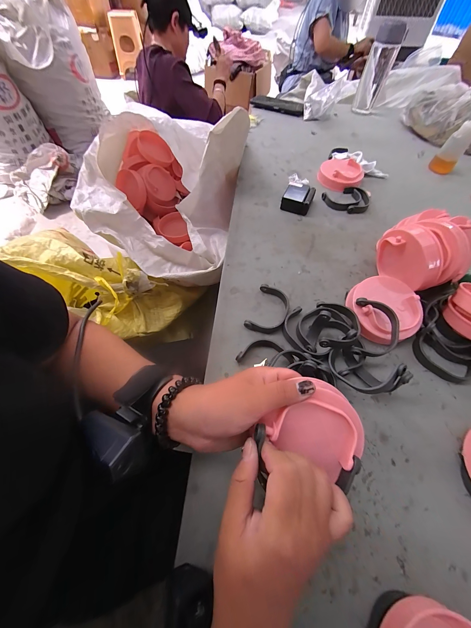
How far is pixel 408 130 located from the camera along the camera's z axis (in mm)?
633

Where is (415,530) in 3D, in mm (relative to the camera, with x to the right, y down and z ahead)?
(173, 208, 221)

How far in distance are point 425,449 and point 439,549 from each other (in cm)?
8.4

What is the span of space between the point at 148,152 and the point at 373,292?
26.22 inches

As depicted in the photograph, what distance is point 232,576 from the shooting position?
0.473 feet

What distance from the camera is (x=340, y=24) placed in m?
1.319

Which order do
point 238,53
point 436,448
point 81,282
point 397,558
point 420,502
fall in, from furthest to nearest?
point 238,53, point 81,282, point 436,448, point 420,502, point 397,558

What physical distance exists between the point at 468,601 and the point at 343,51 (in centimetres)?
210.8

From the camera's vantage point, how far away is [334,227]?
44.5 centimetres

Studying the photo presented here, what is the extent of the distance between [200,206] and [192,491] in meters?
0.505

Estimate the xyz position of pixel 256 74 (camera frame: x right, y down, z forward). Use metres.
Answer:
(0.172, -1.979, 1.900)

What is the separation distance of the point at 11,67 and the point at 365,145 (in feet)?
6.790

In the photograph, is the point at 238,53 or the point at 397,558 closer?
the point at 397,558

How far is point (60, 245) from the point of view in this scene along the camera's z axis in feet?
1.339

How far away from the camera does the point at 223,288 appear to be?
0.361m

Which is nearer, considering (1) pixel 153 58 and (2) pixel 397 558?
(2) pixel 397 558

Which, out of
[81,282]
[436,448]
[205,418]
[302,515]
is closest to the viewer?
[302,515]

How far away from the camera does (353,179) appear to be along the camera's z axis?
19.34 inches

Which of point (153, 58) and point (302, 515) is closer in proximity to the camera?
point (302, 515)

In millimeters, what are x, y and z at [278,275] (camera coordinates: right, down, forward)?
(72, -63, 381)

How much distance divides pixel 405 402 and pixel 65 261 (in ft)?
1.816

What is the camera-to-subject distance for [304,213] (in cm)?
45.8

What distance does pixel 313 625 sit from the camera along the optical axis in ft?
0.629
